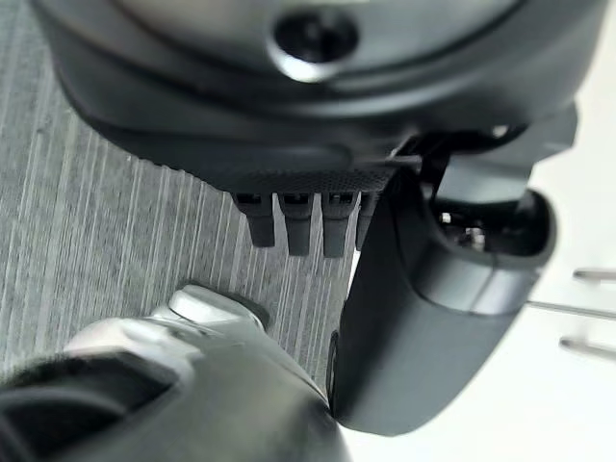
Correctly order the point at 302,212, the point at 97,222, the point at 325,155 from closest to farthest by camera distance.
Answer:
the point at 325,155 < the point at 302,212 < the point at 97,222

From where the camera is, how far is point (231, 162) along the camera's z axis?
0.066 metres

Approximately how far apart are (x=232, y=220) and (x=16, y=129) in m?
0.390

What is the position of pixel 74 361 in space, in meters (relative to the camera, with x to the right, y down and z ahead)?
(-0.076, 0.036, 0.089)

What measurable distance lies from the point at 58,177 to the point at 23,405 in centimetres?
62.9

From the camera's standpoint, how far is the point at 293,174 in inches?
3.26

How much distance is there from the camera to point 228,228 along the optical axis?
61.7 centimetres

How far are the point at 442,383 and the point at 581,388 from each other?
0.919ft

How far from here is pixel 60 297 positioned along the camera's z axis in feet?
1.772

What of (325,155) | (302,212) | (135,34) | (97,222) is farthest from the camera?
(97,222)

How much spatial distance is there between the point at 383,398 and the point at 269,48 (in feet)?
0.267

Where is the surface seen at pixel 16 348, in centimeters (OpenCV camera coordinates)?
(-55.5, 19.3, 52.3)

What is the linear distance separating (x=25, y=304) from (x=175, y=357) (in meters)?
0.635

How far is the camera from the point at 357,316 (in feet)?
0.244

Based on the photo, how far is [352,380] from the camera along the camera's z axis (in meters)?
0.080

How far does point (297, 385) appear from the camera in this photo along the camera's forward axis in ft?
0.385

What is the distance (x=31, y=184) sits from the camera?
1.680 feet

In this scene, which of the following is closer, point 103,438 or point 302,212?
point 103,438

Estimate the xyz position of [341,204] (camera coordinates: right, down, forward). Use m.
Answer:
(0.008, -0.015, 0.117)

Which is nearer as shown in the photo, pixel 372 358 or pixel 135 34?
pixel 135 34

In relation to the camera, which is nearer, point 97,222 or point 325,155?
point 325,155

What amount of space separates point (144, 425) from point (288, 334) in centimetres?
62.9

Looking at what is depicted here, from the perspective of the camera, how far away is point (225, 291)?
2.054 feet
